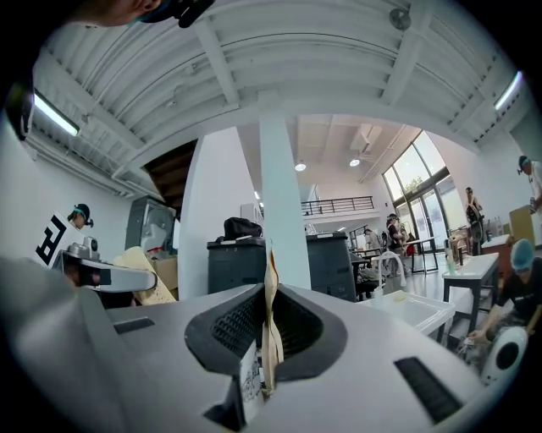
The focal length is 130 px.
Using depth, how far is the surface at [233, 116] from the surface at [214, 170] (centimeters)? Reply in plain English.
About 71.2 cm apart.
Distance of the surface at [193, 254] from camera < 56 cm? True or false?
False
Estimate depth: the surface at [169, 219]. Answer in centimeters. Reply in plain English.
It's roughly 162.2 cm from the lens.
